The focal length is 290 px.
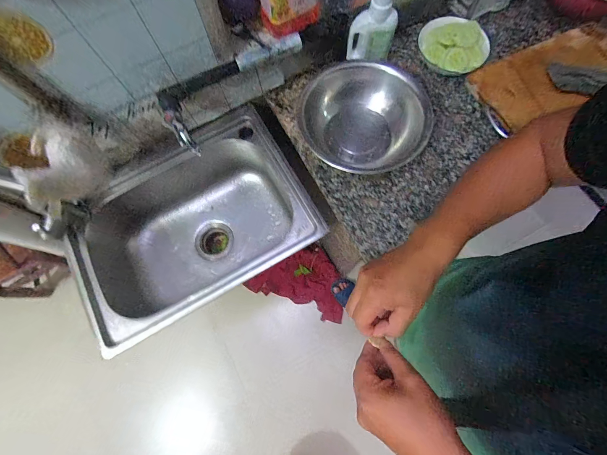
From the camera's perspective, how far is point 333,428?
1.198 m

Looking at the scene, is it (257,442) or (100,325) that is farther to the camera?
(257,442)

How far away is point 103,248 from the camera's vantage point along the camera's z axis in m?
0.737

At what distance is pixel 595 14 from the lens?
0.727 metres

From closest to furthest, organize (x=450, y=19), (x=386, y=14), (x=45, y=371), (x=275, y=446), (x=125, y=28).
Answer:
1. (x=125, y=28)
2. (x=386, y=14)
3. (x=450, y=19)
4. (x=275, y=446)
5. (x=45, y=371)

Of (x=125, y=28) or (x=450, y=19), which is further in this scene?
(x=450, y=19)

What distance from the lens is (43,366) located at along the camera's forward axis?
1520mm

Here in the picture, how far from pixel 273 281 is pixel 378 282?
3.388 ft

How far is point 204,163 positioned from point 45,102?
0.342 metres

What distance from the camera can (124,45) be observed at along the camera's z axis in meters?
0.476

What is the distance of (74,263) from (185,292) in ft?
0.840

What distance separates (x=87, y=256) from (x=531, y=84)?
1112 millimetres

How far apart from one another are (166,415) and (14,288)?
80.4cm

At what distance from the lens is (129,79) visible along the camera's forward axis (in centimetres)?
52.7

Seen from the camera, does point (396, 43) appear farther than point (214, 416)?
No

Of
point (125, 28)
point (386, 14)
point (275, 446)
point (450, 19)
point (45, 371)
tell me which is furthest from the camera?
point (45, 371)

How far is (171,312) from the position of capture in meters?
0.597

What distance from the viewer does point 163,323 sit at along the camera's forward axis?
58.8 cm

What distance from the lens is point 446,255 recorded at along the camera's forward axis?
31.2 centimetres

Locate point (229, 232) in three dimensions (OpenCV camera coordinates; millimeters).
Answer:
(-216, 15, 836)

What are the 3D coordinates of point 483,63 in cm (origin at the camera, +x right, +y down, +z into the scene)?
(44.0, -40.0, 69.9)

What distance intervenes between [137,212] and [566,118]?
2.829ft

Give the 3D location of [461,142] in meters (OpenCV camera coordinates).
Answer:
(0.369, -0.200, 0.671)
